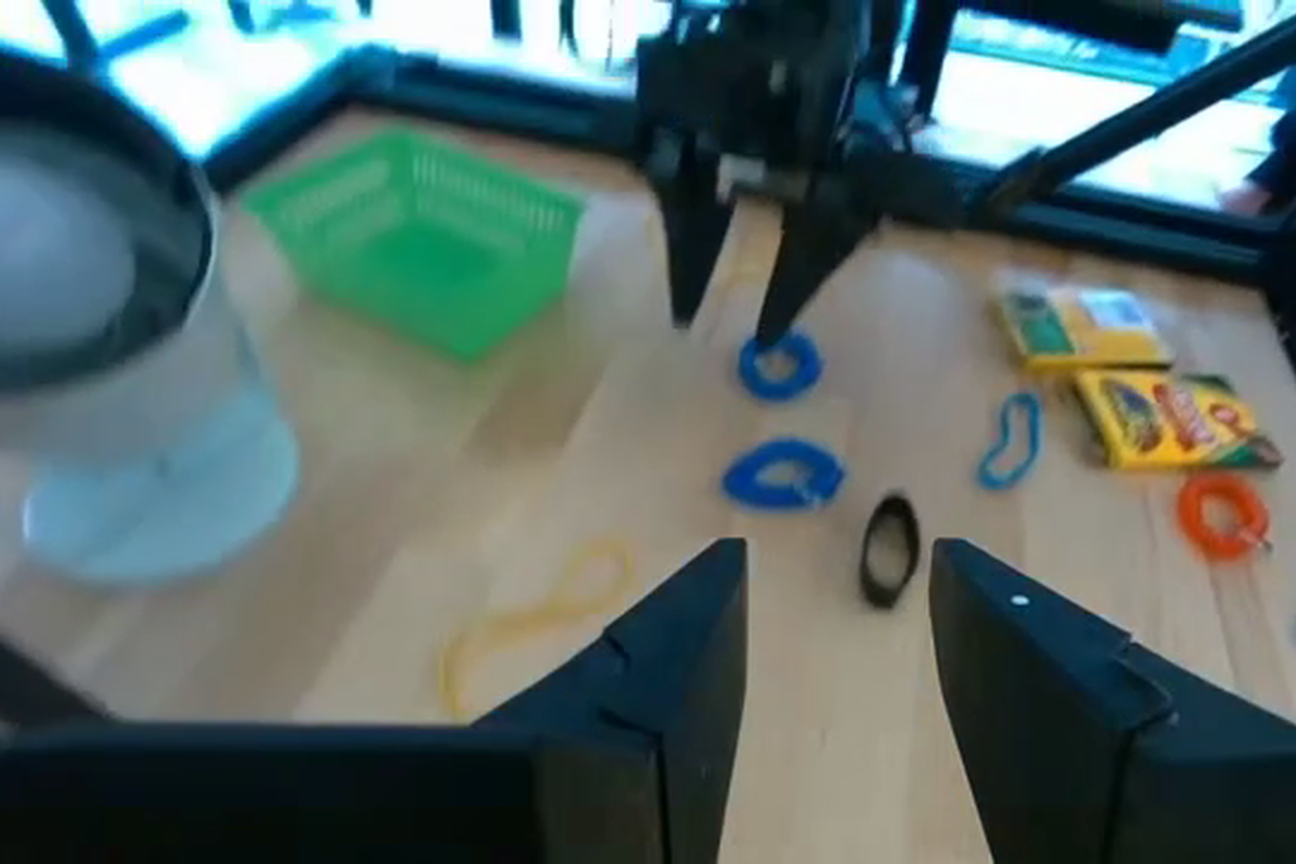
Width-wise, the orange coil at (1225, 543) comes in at 5 cm.
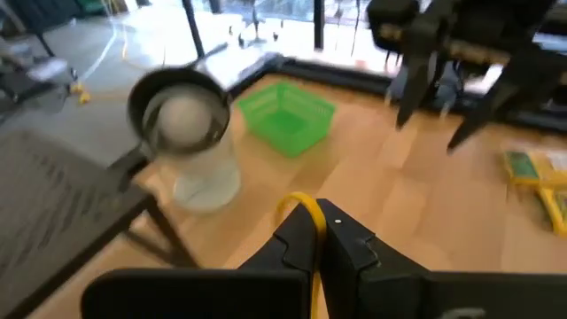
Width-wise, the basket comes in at 16 cm.
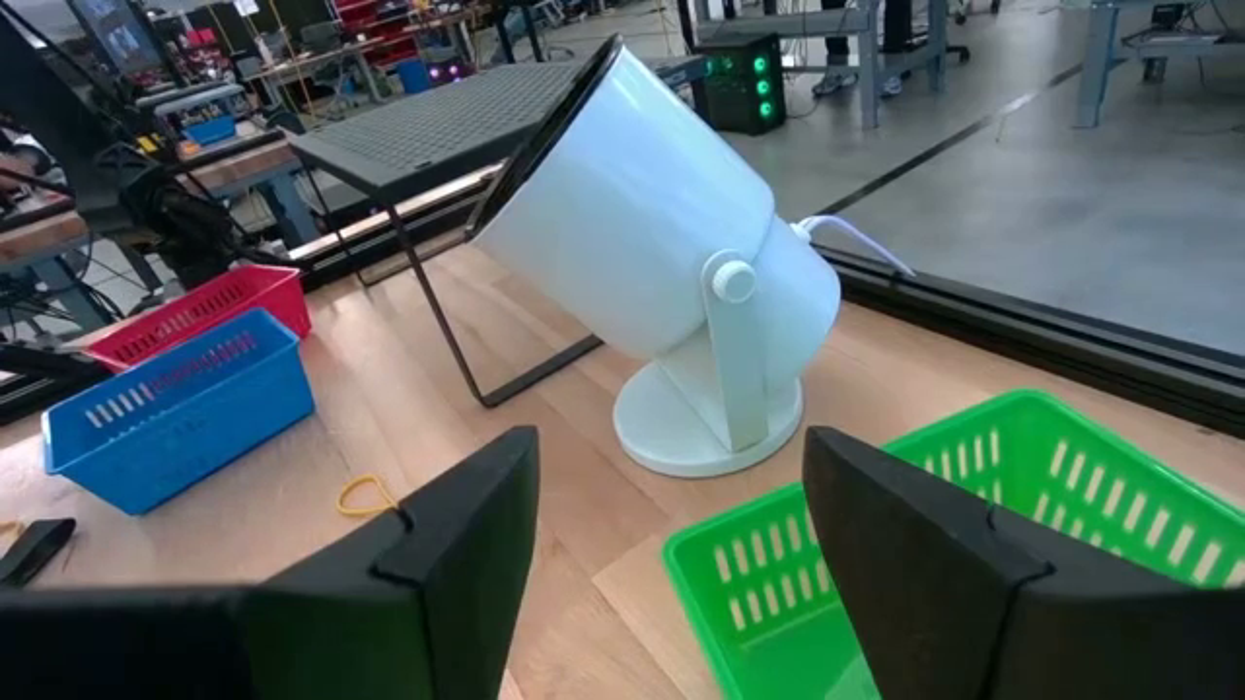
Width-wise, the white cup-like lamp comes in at 10 cm.
